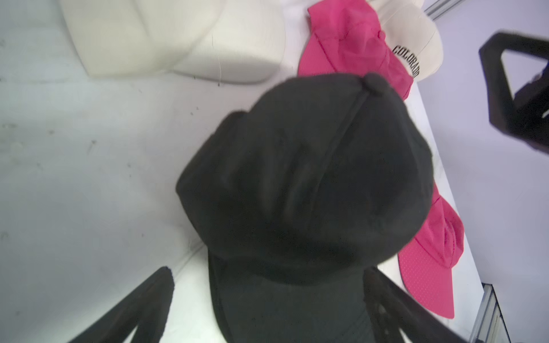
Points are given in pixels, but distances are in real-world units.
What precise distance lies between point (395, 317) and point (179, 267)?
0.131m

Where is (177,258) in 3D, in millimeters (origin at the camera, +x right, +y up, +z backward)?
(-67, -60, -138)

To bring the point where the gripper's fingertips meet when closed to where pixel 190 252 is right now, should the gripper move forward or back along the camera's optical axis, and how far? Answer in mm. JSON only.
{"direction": "forward", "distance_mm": 48}

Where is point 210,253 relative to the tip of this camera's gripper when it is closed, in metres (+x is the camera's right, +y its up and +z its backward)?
(-0.046, -0.011, -0.053)

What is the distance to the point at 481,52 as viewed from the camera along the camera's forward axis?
0.506 feet

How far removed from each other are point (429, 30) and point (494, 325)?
2.206 feet

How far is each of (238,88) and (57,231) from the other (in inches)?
6.66

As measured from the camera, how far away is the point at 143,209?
0.437 feet

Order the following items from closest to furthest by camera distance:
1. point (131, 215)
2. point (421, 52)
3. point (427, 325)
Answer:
point (427, 325)
point (131, 215)
point (421, 52)

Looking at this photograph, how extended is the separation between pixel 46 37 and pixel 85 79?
30 mm

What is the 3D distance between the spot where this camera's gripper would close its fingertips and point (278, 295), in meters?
0.088

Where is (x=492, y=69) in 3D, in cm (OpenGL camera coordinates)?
(18.1, 7.6, -15.6)

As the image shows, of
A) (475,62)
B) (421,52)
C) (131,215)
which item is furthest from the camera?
(475,62)

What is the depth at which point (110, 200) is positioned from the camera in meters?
0.125

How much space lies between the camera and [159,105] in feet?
0.505

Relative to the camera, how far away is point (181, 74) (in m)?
0.170

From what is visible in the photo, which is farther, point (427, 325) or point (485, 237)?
point (485, 237)

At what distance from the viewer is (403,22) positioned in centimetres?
35.9

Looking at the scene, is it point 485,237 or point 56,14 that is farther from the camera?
point 485,237

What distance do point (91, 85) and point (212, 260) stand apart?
145 millimetres

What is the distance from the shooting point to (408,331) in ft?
0.222

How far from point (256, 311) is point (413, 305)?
12.2 cm

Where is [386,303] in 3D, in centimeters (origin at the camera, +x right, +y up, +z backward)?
(4.7, -5.2, -7.8)

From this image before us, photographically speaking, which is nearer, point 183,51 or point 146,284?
point 146,284

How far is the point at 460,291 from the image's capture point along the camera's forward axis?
0.407 meters

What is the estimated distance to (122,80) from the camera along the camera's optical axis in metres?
0.144

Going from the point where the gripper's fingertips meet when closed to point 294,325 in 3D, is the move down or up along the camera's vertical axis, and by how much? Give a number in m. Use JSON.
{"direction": "down", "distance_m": 0.080}
